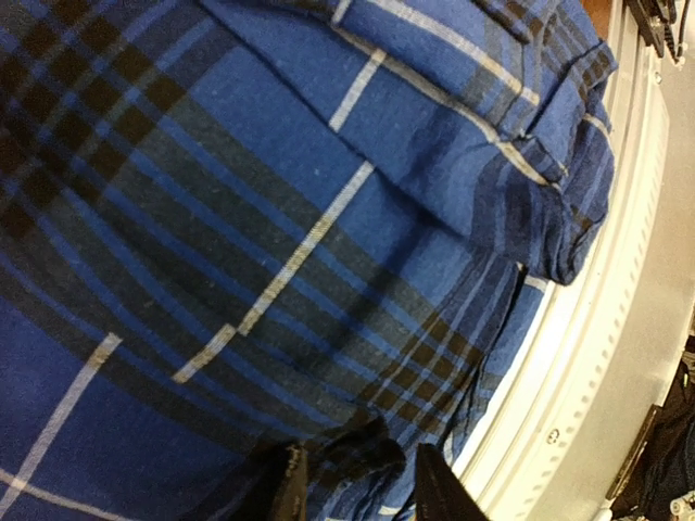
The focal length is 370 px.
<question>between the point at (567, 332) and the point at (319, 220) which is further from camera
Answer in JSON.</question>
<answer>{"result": "point at (567, 332)"}</answer>
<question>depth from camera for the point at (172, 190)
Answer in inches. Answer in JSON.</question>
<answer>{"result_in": 2.6}</answer>
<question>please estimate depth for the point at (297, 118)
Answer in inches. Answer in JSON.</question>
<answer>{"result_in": 3.1}</answer>
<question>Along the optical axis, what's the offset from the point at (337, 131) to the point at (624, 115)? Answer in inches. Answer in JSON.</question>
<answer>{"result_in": 3.4}</answer>
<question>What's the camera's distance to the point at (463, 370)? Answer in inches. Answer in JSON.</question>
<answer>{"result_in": 4.5}</answer>
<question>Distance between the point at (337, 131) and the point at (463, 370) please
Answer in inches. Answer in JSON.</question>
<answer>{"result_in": 3.3}</answer>
